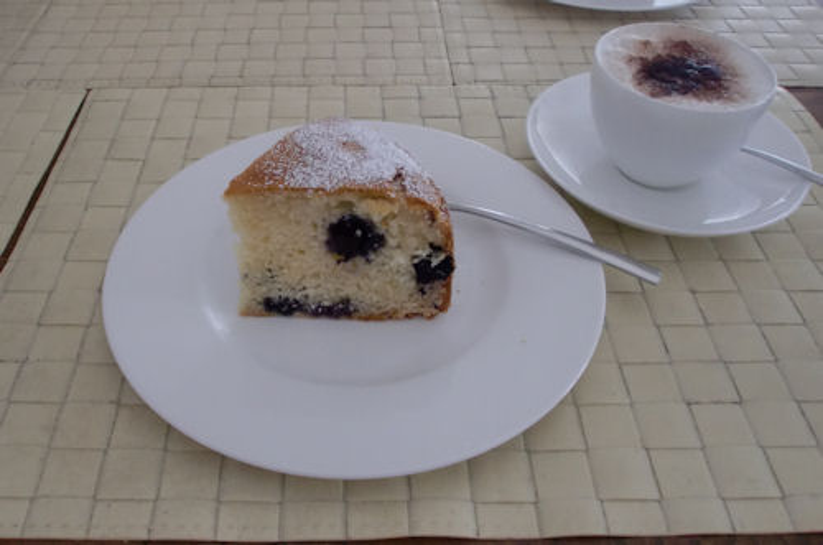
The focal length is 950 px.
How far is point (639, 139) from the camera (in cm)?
47.8
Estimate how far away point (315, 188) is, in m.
0.434
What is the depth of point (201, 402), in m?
0.393
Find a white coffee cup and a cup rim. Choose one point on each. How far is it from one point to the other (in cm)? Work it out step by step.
White coffee cup: at (677, 116), depth ~ 45.7 cm
Cup rim: at (700, 32), depth ~ 50.2 cm
Difference across the image ~ 5.7 cm
Depth difference = 50.2 - 45.7 = 4.5 cm
Straight-line distance = sqrt(difference across the image**2 + depth difference**2) = sqrt(5.7**2 + 4.5**2) = 7.3 cm
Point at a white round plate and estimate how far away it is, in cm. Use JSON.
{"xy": [354, 361], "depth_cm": 43.1}
